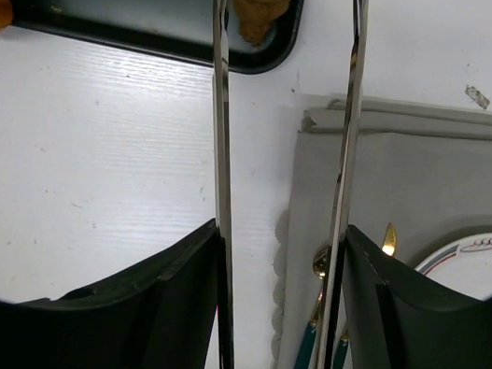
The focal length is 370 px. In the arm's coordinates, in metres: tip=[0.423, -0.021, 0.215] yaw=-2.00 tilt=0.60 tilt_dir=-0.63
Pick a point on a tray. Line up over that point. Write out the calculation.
Tray: pixel (109, 16)
Going straight down, the gripper lands at: (262, 142)
Gap right in the picture ≈ -0.120 m
Gap up in the picture ≈ 0.106 m
Picture right, in the arm's axes = (cos(yaw), sin(yaw)) = (cos(-2.00), sin(-2.00)) = (-0.416, -0.909)
Picture up, in the arm's axes = (-sin(yaw), cos(yaw)) = (0.909, -0.416)
Move = gap right × picture right + gap up × picture up = -0.120 × (-0.416, -0.909) + 0.106 × (0.909, -0.416) = (0.146, 0.065) m
Target = tip + move = (0.423, -0.021) + (0.146, 0.065) = (0.569, 0.044) m
Distance to move = √(0.146² + 0.065²) = 0.160 m
Lined up to begin with (within 0.02 m)? 0.160 ≥ 0.02, so no
